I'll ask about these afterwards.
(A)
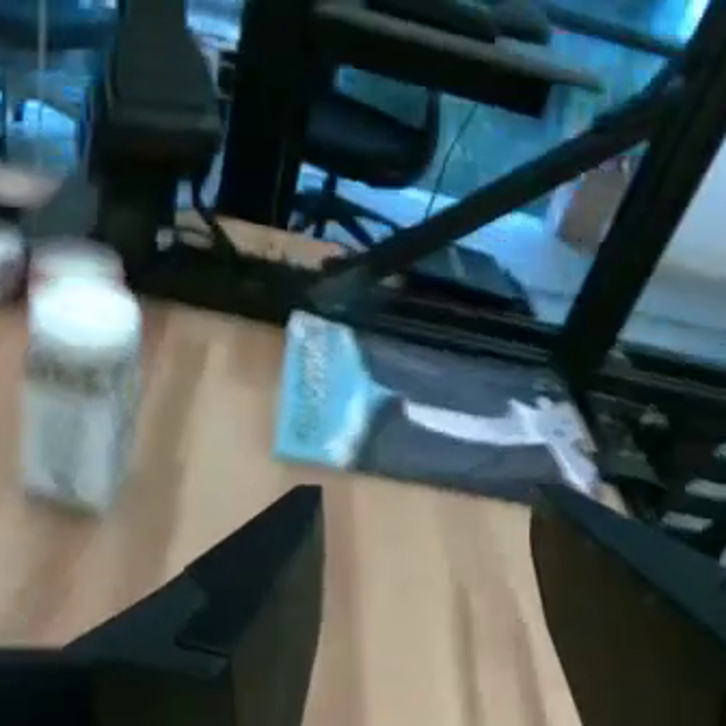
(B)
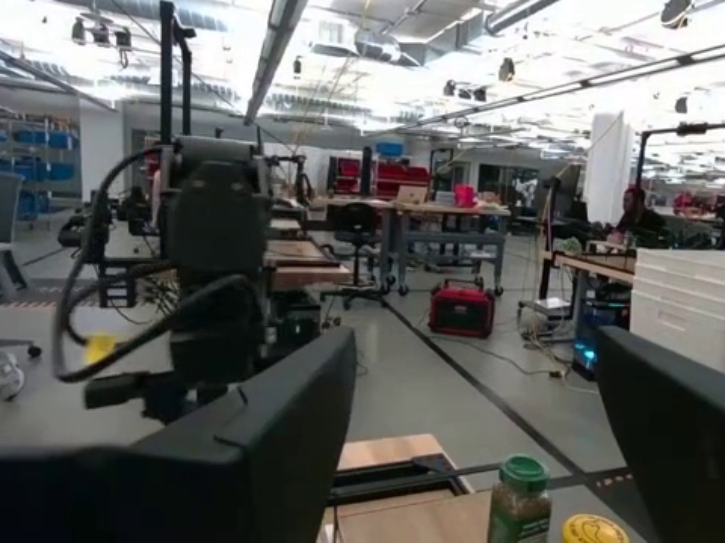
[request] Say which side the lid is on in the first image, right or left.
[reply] left
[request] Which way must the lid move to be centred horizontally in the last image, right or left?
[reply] left
